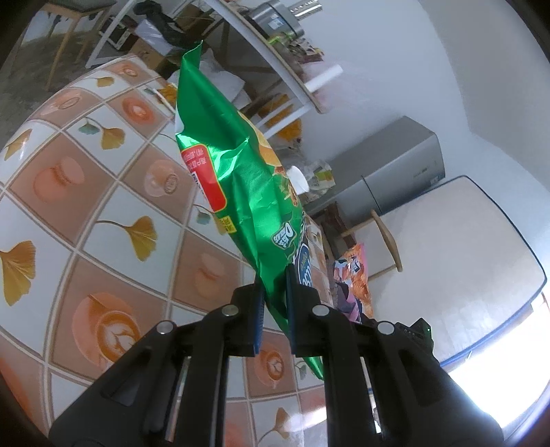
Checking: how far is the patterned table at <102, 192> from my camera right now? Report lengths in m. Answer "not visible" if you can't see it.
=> 0.15 m
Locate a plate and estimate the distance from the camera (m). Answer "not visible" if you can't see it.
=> not visible
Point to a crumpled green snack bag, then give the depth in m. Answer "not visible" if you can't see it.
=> <237, 171>, 0.09 m
